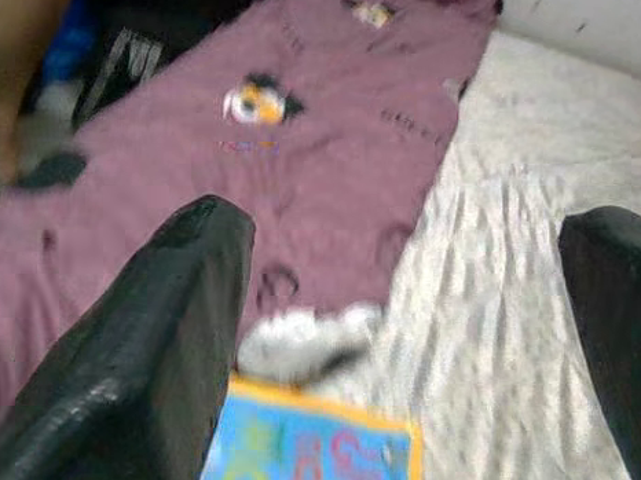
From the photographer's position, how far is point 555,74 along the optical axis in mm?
1040

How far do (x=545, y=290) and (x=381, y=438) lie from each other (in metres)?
0.272

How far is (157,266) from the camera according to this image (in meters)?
0.072

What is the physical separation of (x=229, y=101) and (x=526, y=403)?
51.2cm

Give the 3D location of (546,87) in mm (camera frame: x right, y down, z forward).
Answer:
(421, -283, 988)

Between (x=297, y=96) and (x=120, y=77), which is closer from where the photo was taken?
(x=297, y=96)

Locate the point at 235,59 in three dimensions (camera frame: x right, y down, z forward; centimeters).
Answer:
(-12.4, -26.6, 81.8)

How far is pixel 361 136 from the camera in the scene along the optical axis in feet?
2.367

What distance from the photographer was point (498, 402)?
0.488 metres

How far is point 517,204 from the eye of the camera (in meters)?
0.703

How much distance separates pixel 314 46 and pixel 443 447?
658mm

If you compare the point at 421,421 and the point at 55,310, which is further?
the point at 421,421

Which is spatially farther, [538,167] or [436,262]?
[538,167]

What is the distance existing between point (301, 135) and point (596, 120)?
1.819ft

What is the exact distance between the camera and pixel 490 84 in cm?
95.4

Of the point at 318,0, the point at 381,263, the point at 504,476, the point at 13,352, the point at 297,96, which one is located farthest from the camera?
the point at 318,0

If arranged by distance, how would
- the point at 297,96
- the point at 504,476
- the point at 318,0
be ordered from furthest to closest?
1. the point at 318,0
2. the point at 297,96
3. the point at 504,476

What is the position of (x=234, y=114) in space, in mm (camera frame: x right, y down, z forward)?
(-109, -161, 717)

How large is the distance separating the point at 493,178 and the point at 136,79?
709 millimetres

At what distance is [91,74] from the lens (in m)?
1.084

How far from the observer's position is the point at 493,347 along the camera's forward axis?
530 millimetres

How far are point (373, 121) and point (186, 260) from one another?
704 mm

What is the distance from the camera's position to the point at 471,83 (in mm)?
938
